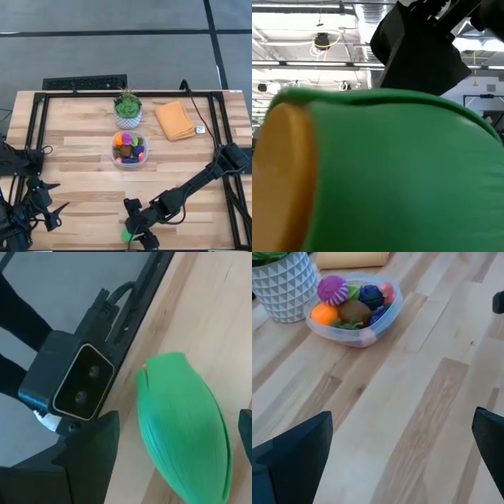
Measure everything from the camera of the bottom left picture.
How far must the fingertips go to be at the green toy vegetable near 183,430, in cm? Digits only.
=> 0.8
